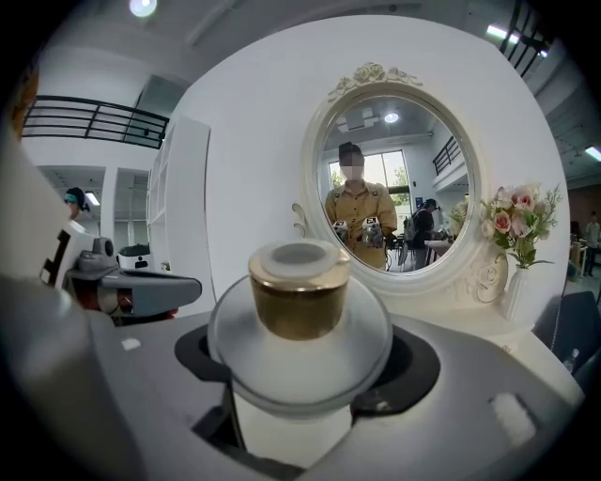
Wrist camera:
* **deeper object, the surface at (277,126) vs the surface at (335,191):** The surface at (277,126)
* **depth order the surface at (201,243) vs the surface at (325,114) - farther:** The surface at (201,243)
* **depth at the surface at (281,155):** 48.7 cm
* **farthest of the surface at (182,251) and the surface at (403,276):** The surface at (182,251)
